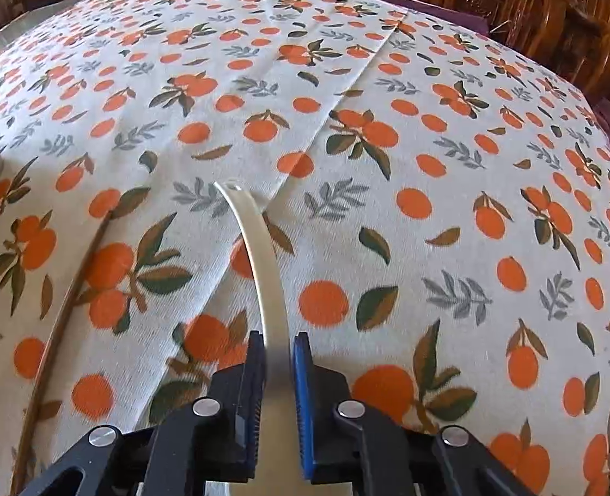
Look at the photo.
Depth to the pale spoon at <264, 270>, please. I'd estimate 5.5 inches.
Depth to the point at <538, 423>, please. I'd estimate 4.5 inches.
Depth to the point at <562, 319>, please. I'd estimate 5.6 inches.
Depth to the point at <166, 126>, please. I'd estimate 7.8 inches.
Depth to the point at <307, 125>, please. I'd estimate 8.0 inches.
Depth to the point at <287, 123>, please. I'd estimate 8.0 inches.
